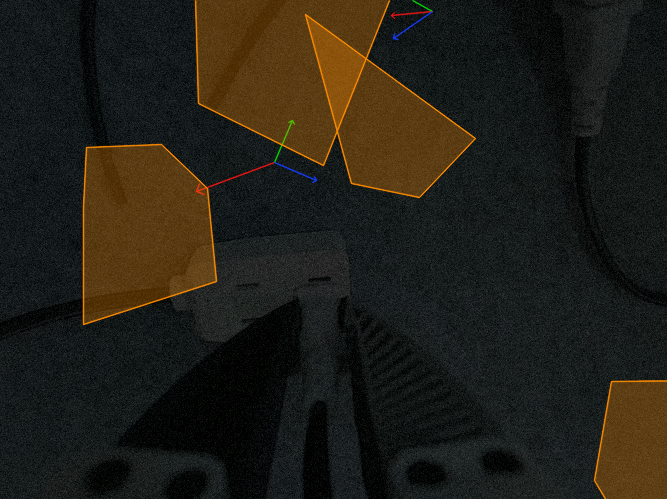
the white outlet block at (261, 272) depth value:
15 centimetres.
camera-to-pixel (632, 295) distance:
18 centimetres.
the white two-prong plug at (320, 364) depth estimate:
12 centimetres.
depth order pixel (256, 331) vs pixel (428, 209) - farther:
Pixel (428, 209).
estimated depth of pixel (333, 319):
13 centimetres.
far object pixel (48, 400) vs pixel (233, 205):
Pixel (48, 400).
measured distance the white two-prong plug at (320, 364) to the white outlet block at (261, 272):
4 centimetres.
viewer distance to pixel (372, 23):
13 centimetres.
